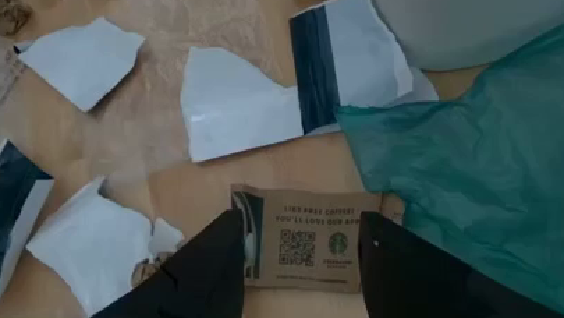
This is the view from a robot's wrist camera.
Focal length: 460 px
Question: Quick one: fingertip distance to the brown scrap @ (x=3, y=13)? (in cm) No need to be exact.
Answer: About 39cm straight-line.

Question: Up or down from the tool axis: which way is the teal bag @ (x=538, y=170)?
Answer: Shift down.

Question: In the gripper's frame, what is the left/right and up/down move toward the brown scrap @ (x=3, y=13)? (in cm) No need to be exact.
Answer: It's 23cm to the left and 3cm up.

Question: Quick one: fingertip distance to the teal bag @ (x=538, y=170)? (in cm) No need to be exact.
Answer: About 20cm straight-line.

